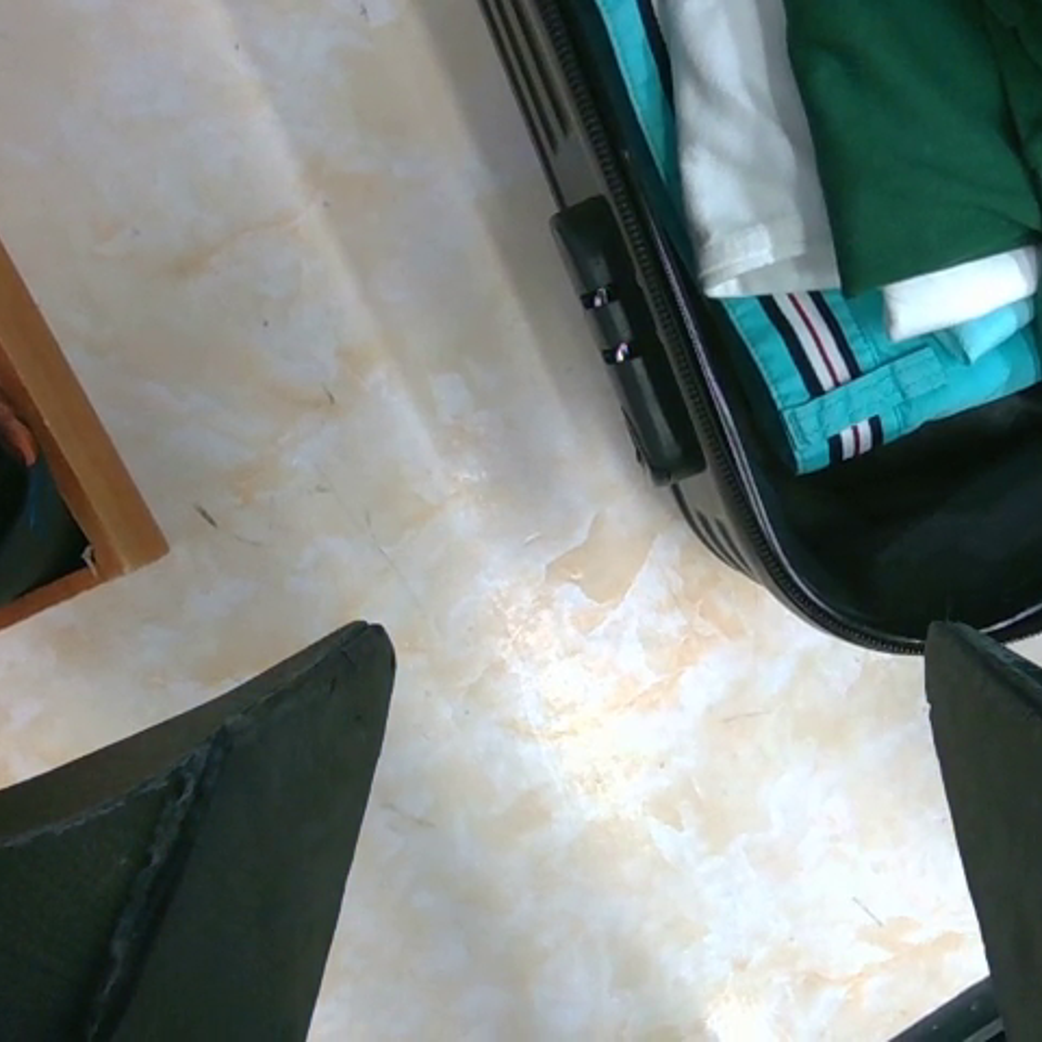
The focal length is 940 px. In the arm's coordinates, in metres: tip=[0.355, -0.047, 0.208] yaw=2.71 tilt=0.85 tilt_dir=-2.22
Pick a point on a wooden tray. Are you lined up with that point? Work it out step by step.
Wooden tray: at (3, 350)
Going straight down, the gripper lands at: (525, 548)
Error right in the image ≈ -0.143 m
Error up in the image ≈ 0.060 m
Image right, in the arm's axes = (cos(yaw), sin(yaw)) = (cos(2.71), sin(2.71)) = (-0.908, 0.418)
Image up, in the arm's axes = (-sin(yaw), cos(yaw)) = (-0.418, -0.908)
Move = error right × image right + error up × image up = -0.143 × (-0.908, 0.418) + 0.060 × (-0.418, -0.908) = (0.105, -0.114) m
Goal = tip + move = (0.355, -0.047) + (0.105, -0.114) = (0.460, -0.161) m
Length of the move = √(0.105² + (-0.114)²) = 0.155 m
Lined up (within 0.02 m)? 0.155 ≥ 0.02, so no
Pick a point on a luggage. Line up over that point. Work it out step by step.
Luggage: at (674, 437)
Going straight down, the gripper lands at: (525, 548)
Error right in the image ≈ 0.032 m
Error up in the image ≈ 0.037 m
Image right, in the arm's axes = (cos(yaw), sin(yaw)) = (cos(2.71), sin(2.71)) = (-0.908, 0.418)
Image up, in the arm's axes = (-sin(yaw), cos(yaw)) = (-0.418, -0.908)
Move = error right × image right + error up × image up = 0.032 × (-0.908, 0.418) + 0.037 × (-0.418, -0.908) = (-0.045, -0.020) m
Goal = tip + move = (0.355, -0.047) + (-0.045, -0.020) = (0.310, -0.067) m
Length of the move = √((-0.045)² + (-0.020)²) = 0.049 m
Lined up to begin with (within 0.02 m)? 0.049 ≥ 0.02, so no
